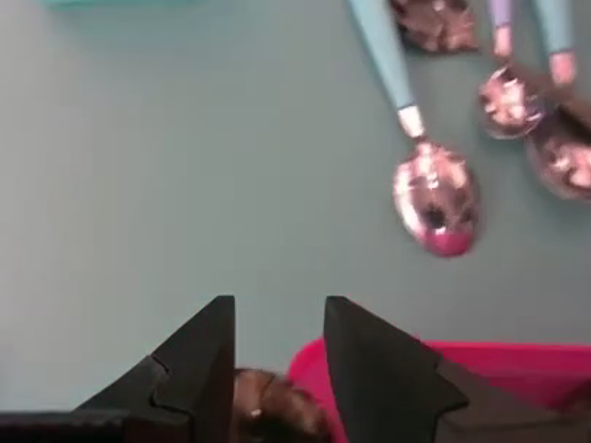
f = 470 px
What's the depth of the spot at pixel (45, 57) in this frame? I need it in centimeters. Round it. 35 cm
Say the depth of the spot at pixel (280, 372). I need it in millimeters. 244 mm
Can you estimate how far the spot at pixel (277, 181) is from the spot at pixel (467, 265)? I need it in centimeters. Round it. 11 cm
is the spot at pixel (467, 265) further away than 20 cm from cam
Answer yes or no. Yes
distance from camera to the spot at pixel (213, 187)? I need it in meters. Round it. 0.29 m
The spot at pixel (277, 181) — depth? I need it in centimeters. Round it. 28 cm
